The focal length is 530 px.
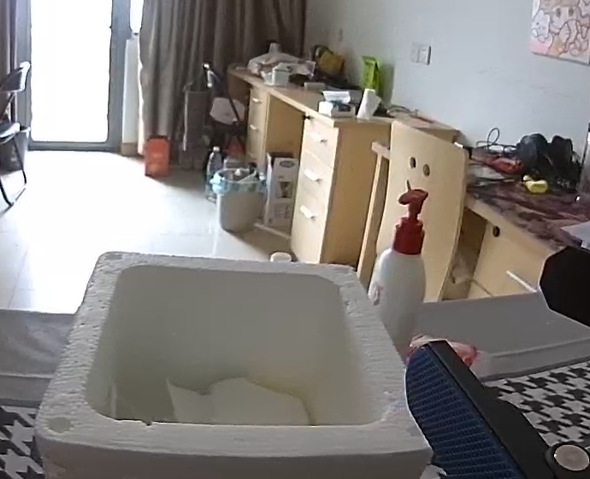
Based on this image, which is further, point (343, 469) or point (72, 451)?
point (343, 469)

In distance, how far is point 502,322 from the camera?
0.655m

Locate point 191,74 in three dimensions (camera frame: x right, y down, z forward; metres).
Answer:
(-0.719, -1.173, 3.567)

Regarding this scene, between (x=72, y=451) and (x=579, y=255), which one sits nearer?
(x=579, y=255)

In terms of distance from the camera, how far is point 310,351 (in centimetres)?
36.1

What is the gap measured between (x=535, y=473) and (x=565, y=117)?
175.3 centimetres

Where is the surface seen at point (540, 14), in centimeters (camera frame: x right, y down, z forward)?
(88.8, -73.4, 156.6)

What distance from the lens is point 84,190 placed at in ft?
9.669

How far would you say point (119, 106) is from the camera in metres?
3.647

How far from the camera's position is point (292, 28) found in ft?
12.155

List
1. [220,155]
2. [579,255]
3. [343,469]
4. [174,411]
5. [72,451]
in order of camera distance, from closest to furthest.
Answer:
[579,255], [72,451], [343,469], [174,411], [220,155]

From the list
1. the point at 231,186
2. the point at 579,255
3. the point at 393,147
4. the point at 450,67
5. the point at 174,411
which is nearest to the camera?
the point at 579,255

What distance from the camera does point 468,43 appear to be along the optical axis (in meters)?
1.987

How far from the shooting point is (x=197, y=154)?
3390mm

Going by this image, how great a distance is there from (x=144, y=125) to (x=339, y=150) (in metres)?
2.094

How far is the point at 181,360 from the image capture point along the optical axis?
13.76 inches

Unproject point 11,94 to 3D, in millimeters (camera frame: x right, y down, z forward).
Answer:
(-1614, -833, 2634)

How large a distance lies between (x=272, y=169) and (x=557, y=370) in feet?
7.376

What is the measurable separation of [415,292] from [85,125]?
12.166ft

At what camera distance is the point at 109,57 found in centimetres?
349.3

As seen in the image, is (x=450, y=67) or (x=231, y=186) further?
(x=231, y=186)

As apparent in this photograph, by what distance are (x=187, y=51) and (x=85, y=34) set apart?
77.6cm

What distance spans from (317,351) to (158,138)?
3266 mm
